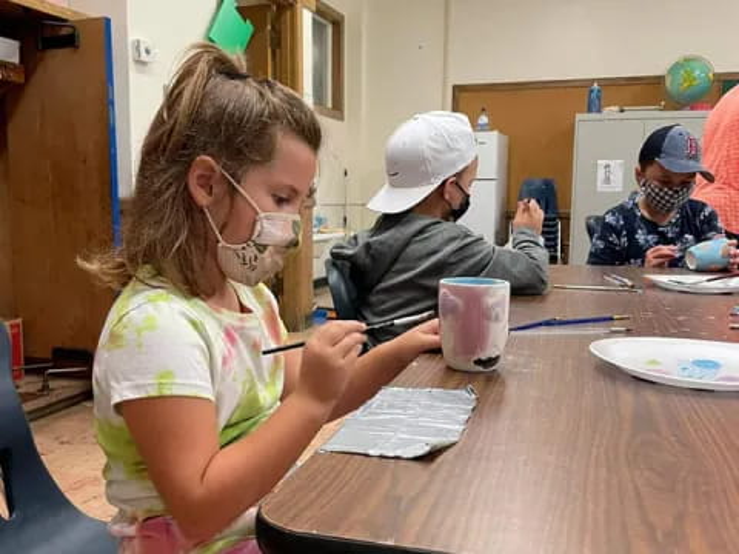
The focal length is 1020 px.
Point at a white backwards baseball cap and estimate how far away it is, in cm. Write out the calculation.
Pixel: (424, 159)
Opposite edges: (373, 210), (465, 116)
Span in pixels = √((465 - 373)² + (210 - 116)²) = 132 px
Physical span ≈ 23.4 cm
Distance from the camera = focal length × physical span / span in pixels = 1020 × 23.4 / 132 = 180.8 cm
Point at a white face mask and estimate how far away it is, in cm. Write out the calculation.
Pixel: (259, 243)
Opposite edges: (230, 277), (282, 214)
Span in pixels = √((282 - 230)² + (277 - 214)²) = 82 px
Physical span ≈ 10.1 cm
Distance from the camera = focal length × physical span / span in pixels = 1020 × 10.1 / 82 = 125.6 cm
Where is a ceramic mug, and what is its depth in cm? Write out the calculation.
Pixel: (473, 322)
Opposite edges: (471, 370), (474, 277)
Span in pixels = √((474 - 471)² + (370 - 277)²) = 93 px
Physical span ≈ 11.4 cm
Distance from the camera = focal length × physical span / span in pixels = 1020 × 11.4 / 93 = 125.0 cm
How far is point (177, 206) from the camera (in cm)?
122.4
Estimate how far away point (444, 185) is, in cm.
180.2
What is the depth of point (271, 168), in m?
1.238
